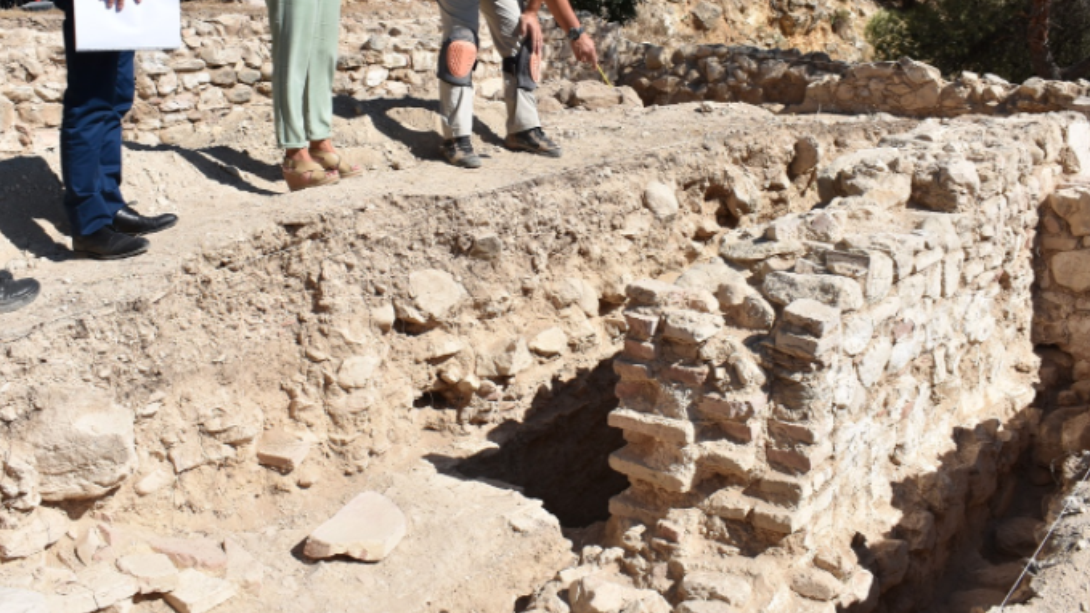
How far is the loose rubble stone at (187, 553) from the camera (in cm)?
330.1
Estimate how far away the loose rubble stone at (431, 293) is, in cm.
448.8
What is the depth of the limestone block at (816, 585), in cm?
331.1
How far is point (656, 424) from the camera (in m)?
3.47
